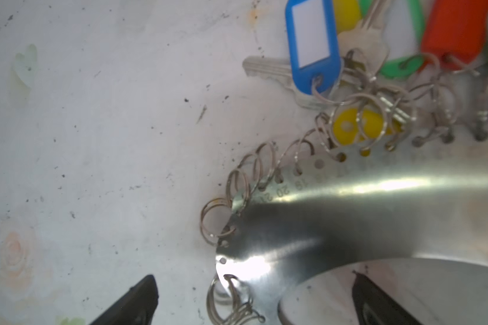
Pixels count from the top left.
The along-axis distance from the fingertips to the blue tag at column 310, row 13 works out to 5.4 cm.
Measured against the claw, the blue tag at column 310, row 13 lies right.
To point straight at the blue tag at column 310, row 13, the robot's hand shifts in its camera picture up.
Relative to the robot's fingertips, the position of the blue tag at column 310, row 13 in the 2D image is higher.
